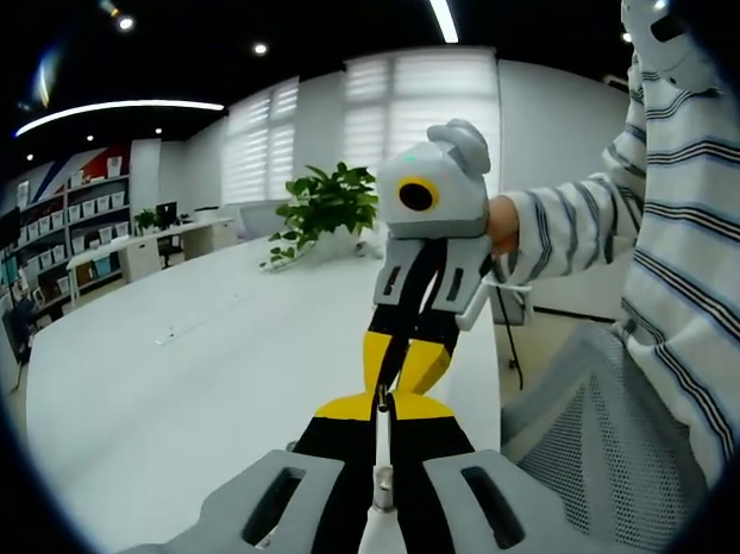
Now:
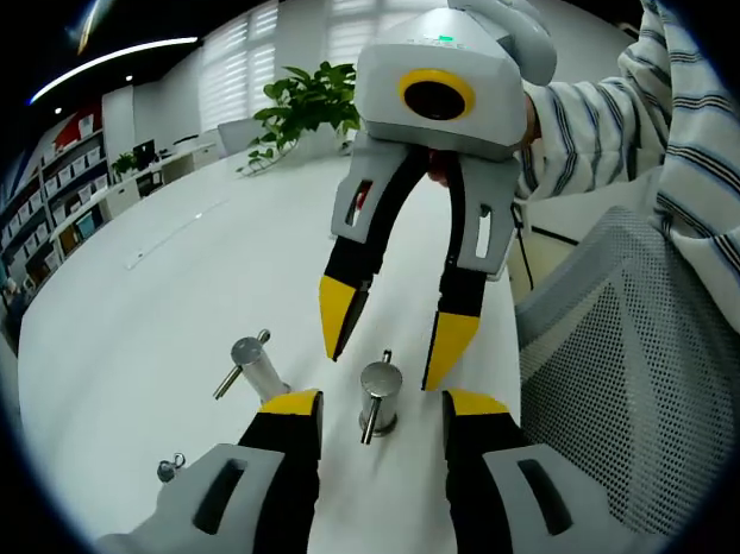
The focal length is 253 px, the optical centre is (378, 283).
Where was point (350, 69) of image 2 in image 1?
[364, 172]
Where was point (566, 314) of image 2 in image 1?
[544, 411]
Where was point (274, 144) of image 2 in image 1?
[294, 242]
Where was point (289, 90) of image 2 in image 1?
[309, 189]
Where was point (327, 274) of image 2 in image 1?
moved
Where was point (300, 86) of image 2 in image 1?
[319, 186]
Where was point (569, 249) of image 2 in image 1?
[575, 323]
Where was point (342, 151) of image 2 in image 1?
[357, 252]
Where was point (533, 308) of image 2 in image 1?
[517, 408]
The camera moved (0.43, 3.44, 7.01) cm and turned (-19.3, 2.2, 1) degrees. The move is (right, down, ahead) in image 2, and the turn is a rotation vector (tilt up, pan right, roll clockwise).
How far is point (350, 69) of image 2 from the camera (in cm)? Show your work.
Match in image 1: (364, 172)
Lens distortion: too large to triangulate
Depth by eye ≈ 58.6 cm
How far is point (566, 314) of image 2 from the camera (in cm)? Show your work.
Match in image 1: (544, 411)
Lens distortion: too large to triangulate
Depth by eye ≈ 19.4 cm
